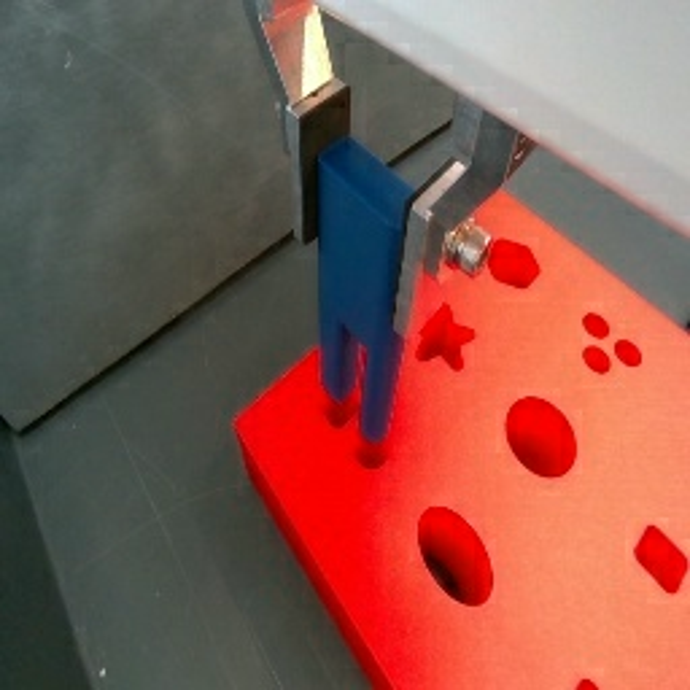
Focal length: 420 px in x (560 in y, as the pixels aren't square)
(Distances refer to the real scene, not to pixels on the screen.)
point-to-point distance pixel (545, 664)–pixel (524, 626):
1.2 cm
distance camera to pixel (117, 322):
28.8 cm
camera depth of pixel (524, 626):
17.4 cm
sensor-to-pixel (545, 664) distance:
16.8 cm
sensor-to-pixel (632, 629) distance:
17.4 cm
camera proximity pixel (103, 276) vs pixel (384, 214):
pixel (384, 214)
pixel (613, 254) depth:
34.9 cm
